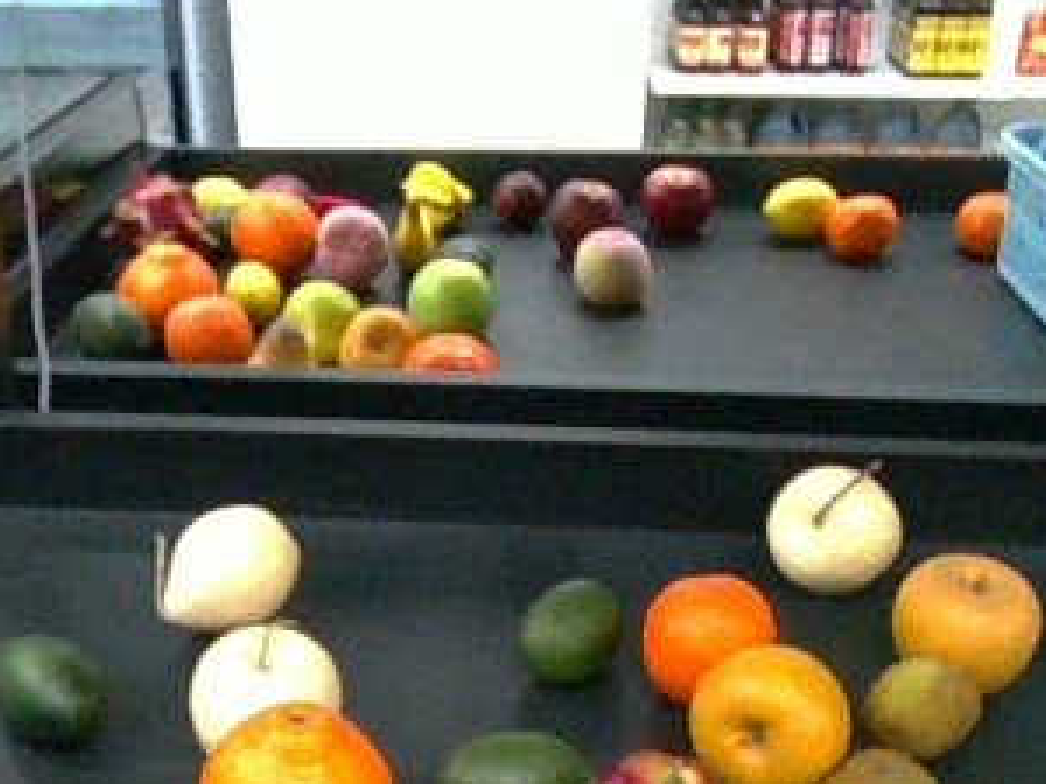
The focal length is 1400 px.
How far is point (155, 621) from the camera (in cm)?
93.0
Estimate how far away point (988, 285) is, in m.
1.612
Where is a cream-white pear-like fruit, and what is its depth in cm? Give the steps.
Position in the image: (229, 565)
Endpoints: (159, 568), (299, 568)
Size in pixels = 299 − 159 = 140 px
True size ≈ 9.1 cm
Distance = focal length × true size / size in pixels = 1400 × 9.1 / 140 = 91.0 cm
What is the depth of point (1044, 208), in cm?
150.3
